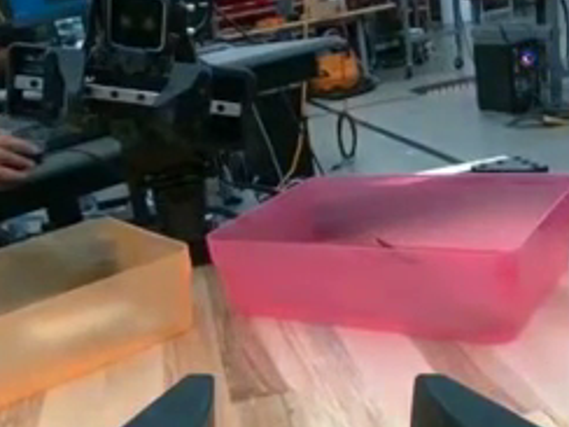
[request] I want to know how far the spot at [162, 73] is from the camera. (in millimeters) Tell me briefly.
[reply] From the lens, the spot at [162, 73] is about 599 millimeters away.
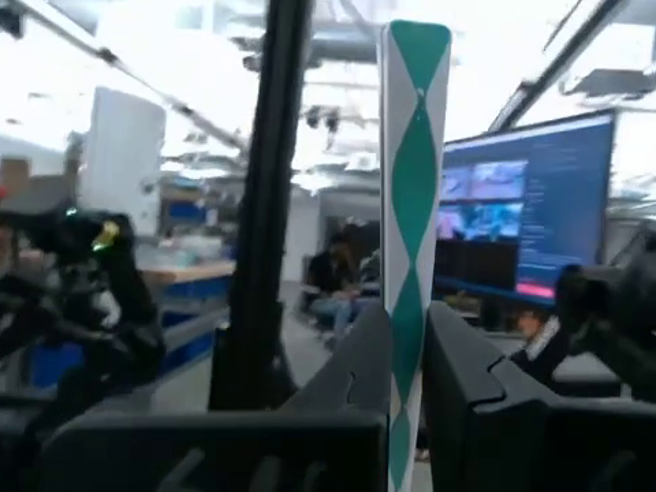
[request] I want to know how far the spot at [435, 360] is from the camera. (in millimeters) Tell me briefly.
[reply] From the lens, the spot at [435, 360] is about 78 millimeters away.
